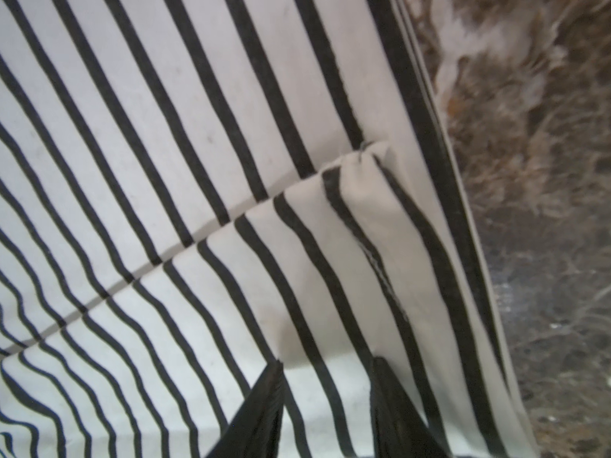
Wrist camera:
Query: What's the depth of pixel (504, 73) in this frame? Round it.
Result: 0.06 m
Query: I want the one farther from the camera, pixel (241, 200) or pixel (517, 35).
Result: pixel (241, 200)
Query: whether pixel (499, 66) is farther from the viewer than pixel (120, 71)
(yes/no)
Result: no
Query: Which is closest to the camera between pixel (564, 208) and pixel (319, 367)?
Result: pixel (564, 208)
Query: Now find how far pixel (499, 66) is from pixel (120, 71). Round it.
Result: 0.12 m
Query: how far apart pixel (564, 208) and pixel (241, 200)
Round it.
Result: 0.10 m
